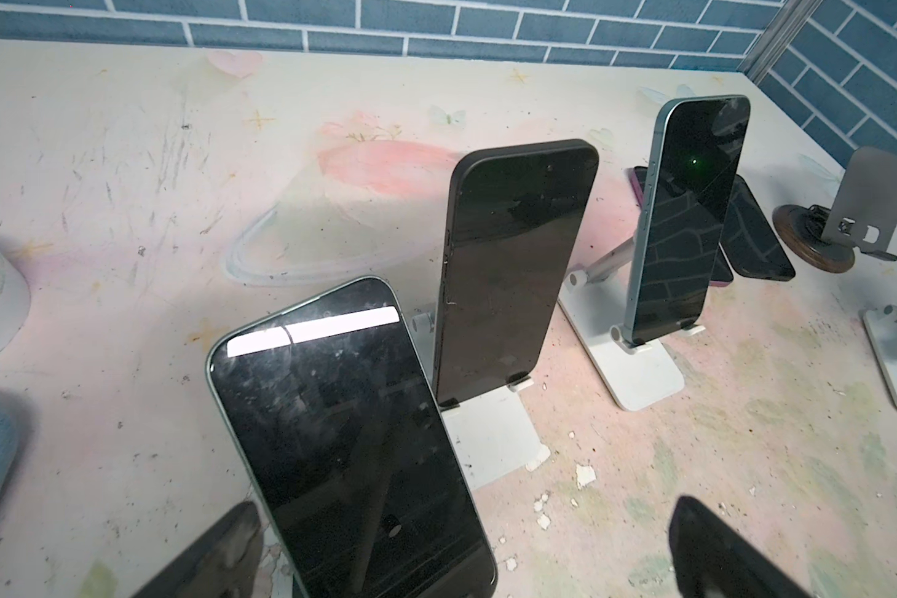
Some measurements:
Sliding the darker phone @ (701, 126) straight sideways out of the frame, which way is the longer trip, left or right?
left
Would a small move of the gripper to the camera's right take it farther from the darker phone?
no
